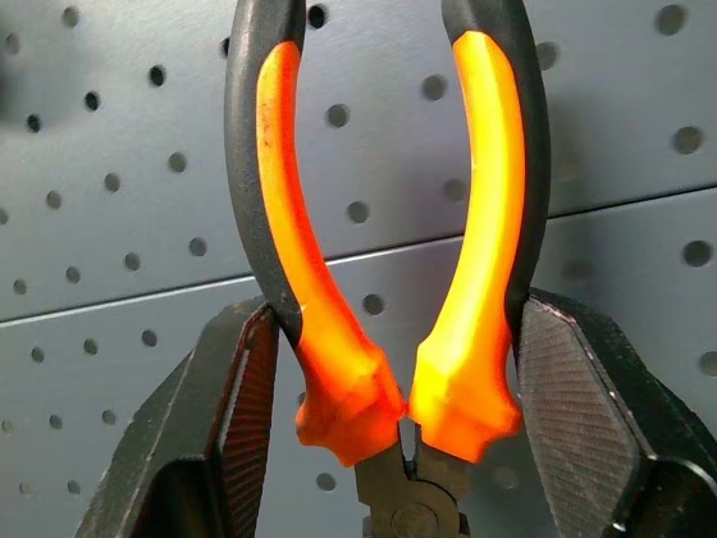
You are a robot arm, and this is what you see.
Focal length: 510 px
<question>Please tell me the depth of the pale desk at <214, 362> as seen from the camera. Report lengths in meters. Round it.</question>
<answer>Pale desk not visible</answer>
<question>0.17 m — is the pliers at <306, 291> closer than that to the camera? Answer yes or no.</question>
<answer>Yes</answer>
